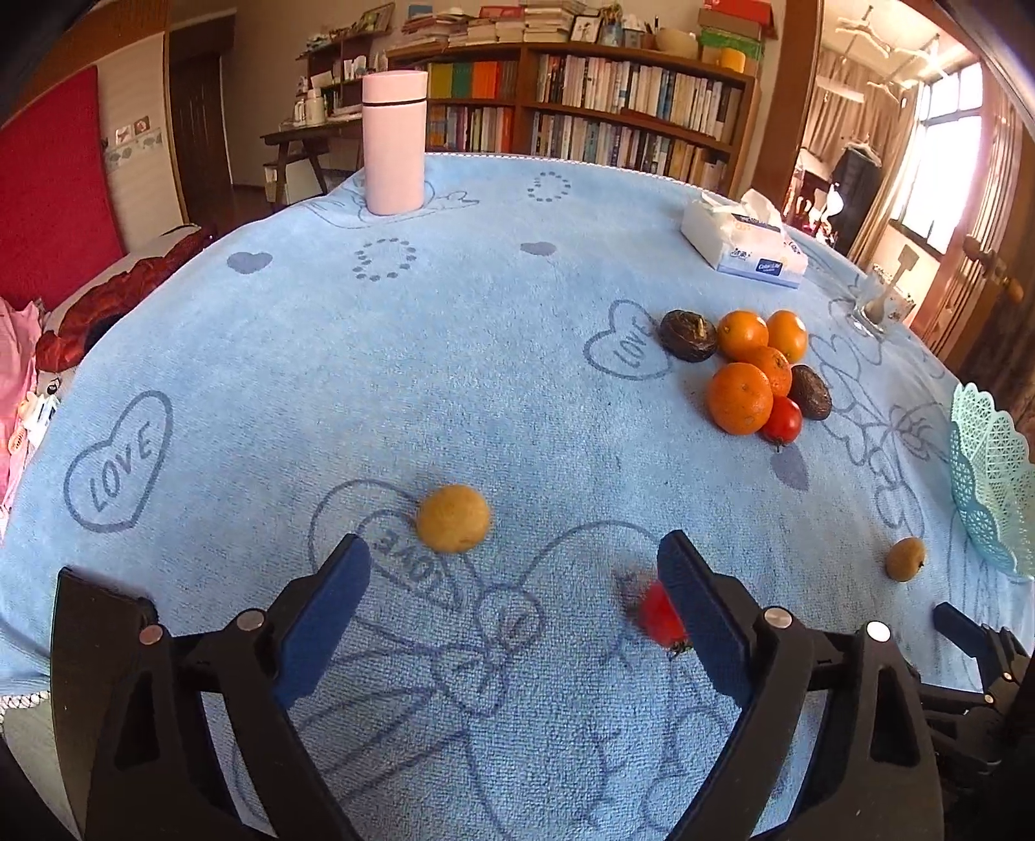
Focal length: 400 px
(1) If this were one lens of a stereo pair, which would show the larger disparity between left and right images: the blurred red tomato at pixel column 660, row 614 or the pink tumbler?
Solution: the blurred red tomato
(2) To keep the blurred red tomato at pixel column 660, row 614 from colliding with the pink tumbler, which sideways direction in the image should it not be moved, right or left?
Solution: left
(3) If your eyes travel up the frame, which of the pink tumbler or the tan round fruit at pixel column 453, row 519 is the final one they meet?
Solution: the pink tumbler
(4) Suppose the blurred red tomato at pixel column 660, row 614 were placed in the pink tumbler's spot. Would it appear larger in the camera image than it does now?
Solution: no
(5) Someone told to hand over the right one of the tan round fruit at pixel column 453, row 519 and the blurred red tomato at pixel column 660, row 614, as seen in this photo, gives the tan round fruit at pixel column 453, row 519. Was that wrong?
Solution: yes
